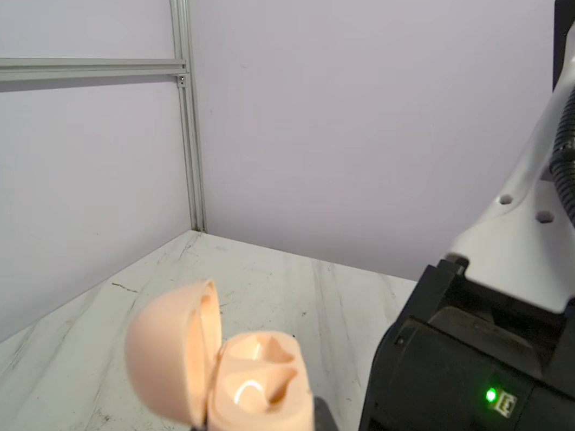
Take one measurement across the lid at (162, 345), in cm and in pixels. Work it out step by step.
Real size ≈ 1.9 cm
Opposite edges: (126, 338), (216, 356)
Size in the image = √((216 − 126)² + (356 − 338)²) = 92 px
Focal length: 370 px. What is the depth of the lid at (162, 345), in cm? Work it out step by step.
Depth = focal length × real size / size in the image = 370 × 1.9 / 92 = 7.6 cm
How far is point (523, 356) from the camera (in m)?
0.133
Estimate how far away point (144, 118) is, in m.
0.819
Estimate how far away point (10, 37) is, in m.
0.549
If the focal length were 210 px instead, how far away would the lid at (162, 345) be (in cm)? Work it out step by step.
Depth = focal length × real size / size in the image = 210 × 1.9 / 92 = 4.3 cm
